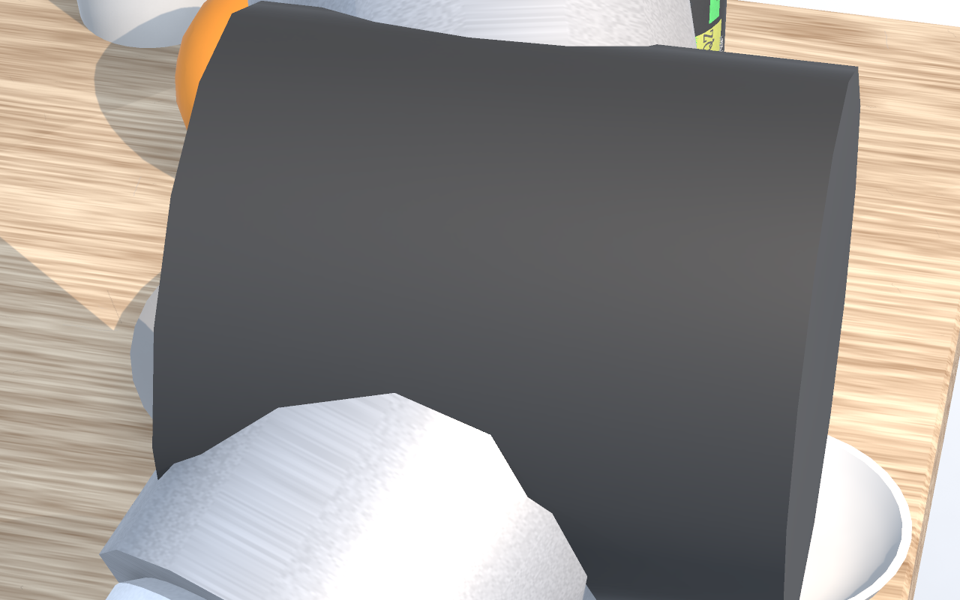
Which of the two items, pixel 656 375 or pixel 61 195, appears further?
pixel 61 195

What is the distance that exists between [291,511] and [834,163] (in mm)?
98

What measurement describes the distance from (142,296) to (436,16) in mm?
668

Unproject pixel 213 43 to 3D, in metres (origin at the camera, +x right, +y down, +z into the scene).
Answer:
(-0.091, -0.088, 1.243)

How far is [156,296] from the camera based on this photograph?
121.2cm

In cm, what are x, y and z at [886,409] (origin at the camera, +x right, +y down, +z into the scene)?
(13.3, 3.6, 118.9)

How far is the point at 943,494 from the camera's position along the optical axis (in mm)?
1803

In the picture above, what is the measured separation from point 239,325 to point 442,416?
3.4 cm

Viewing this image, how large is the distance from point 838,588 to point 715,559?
1.853 feet

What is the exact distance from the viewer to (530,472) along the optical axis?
1.801 feet

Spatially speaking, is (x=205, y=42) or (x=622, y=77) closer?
(x=622, y=77)

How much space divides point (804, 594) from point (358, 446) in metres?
0.581

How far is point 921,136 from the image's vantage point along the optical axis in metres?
1.314

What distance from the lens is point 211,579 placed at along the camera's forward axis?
54.3 cm

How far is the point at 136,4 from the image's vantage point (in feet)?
4.410

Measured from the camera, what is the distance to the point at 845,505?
1.135 metres

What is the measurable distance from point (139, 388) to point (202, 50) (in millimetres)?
136

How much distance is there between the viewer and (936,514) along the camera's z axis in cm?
181.2

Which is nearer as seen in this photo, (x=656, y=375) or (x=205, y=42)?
(x=656, y=375)

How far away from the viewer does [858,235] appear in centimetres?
126.6

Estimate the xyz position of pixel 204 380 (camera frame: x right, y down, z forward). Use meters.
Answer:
(-0.042, 0.012, 0.553)
